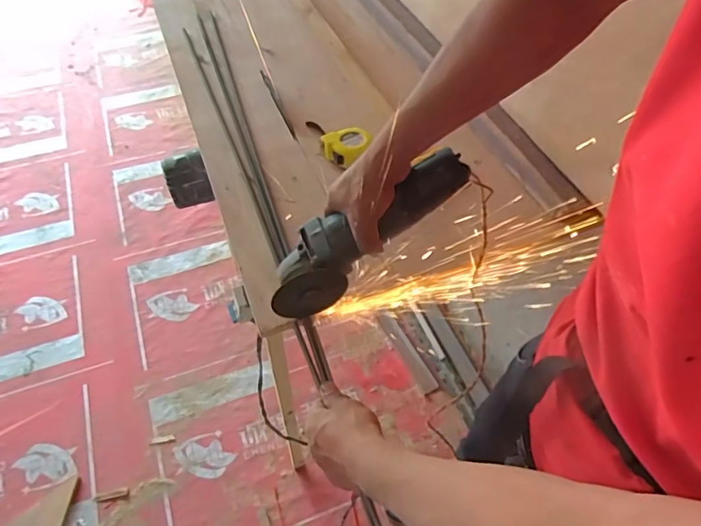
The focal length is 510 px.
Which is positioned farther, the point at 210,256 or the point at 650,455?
the point at 210,256

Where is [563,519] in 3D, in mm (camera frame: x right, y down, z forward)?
(116, 139, 277)

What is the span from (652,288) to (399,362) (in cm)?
133.0

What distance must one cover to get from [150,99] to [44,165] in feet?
2.065

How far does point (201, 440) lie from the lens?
4.457ft

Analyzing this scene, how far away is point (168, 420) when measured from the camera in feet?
4.544

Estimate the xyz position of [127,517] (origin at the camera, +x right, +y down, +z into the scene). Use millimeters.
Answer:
(-536, 611, 1227)

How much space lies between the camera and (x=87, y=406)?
1377 millimetres

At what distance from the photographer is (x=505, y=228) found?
71.9 cm

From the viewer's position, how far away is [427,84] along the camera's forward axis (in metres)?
0.474

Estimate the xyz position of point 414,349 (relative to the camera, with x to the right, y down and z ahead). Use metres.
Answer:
(0.198, 0.268, 1.591)

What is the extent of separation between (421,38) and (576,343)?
0.852 m

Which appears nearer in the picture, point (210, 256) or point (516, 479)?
point (516, 479)

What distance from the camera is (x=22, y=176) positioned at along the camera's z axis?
6.203 feet

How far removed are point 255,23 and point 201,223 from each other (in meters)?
0.863

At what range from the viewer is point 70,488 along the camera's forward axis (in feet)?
4.110

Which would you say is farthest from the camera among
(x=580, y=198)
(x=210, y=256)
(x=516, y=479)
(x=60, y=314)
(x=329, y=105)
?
(x=210, y=256)

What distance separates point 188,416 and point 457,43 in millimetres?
1256

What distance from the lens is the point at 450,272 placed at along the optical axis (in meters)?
0.703

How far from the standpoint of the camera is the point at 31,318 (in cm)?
153.3

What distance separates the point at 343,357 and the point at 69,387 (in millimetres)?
771

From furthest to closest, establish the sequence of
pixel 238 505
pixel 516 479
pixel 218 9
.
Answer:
pixel 238 505 > pixel 218 9 > pixel 516 479

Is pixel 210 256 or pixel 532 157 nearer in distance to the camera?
pixel 532 157
